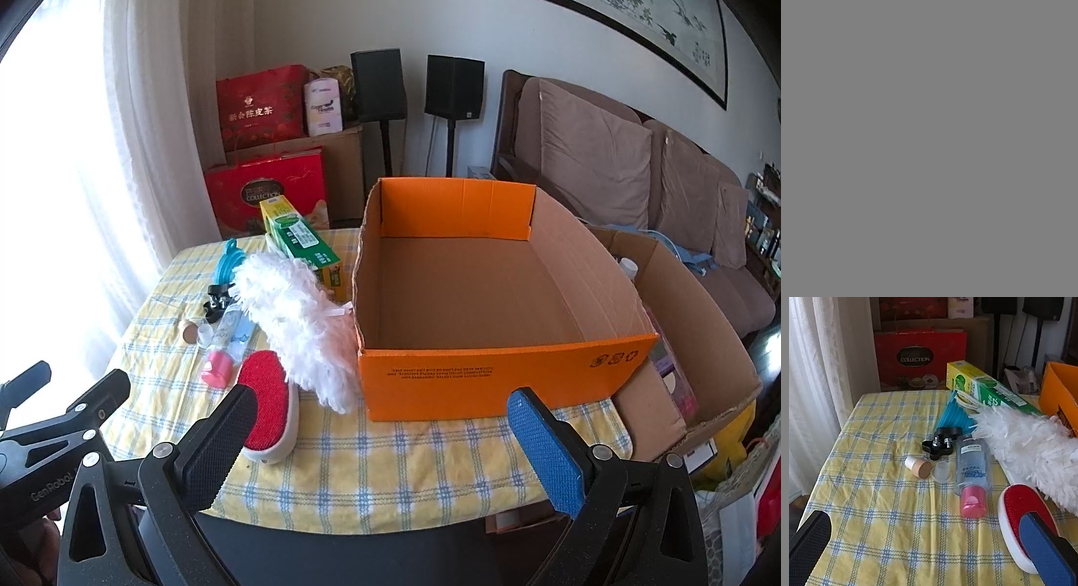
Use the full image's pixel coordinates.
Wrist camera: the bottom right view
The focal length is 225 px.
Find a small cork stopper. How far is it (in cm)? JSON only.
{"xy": [918, 465], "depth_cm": 28.2}
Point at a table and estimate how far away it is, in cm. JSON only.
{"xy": [889, 560], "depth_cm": 21.0}
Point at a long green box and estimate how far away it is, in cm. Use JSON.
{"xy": [994, 389], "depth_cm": 34.5}
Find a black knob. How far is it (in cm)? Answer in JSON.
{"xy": [939, 441], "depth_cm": 31.9}
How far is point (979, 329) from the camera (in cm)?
69.3
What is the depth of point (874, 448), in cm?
33.9
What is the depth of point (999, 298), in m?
0.685
